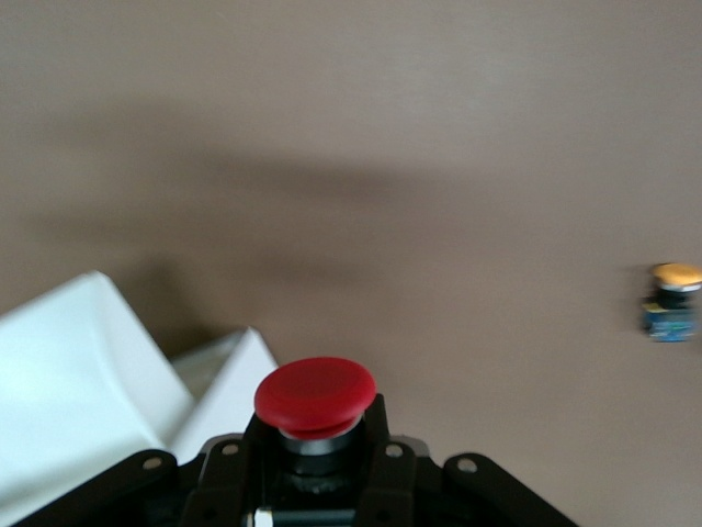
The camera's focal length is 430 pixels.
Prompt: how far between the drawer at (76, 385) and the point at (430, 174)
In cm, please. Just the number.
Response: 38.4

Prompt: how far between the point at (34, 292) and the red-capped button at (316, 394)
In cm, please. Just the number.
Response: 55.0

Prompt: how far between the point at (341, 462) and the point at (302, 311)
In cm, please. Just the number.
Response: 38.7

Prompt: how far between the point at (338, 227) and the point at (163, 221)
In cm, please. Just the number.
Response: 19.9

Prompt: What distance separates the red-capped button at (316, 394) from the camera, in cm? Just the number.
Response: 12.9

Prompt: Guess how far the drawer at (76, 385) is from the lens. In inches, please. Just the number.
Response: 14.3

